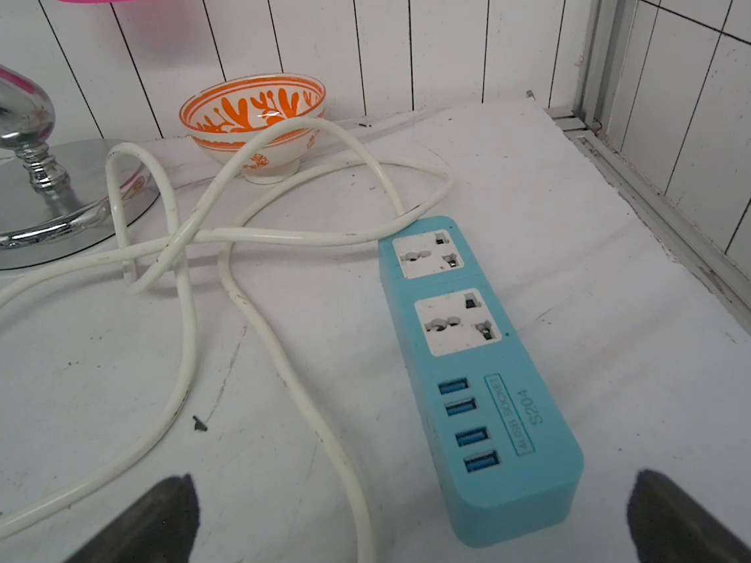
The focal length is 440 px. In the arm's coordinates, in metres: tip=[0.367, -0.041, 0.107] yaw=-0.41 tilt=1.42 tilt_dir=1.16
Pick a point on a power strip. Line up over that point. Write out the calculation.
Power strip: at (508, 461)
Spot straight below the gripper: below the image
Gap right in the image ≈ 0.032 m
Gap up in the image ≈ 0.041 m
Image right, in the arm's axes = (cos(yaw), sin(yaw)) = (cos(-0.41), sin(-0.41)) = (0.917, -0.399)
Image up, in the arm's axes = (-sin(yaw), cos(yaw)) = (0.399, 0.917)
Move = gap right × image right + gap up × image up = 0.032 × (0.917, -0.399) + 0.041 × (0.399, 0.917) = (0.046, 0.025) m
New position = tip + move = (0.367, -0.041) + (0.046, 0.025) = (0.413, -0.016) m
Length of the move = √(0.046² + 0.025²) = 0.052 m
Lined up to begin with (within 0.02 m)? 0.052 ≥ 0.02, so no
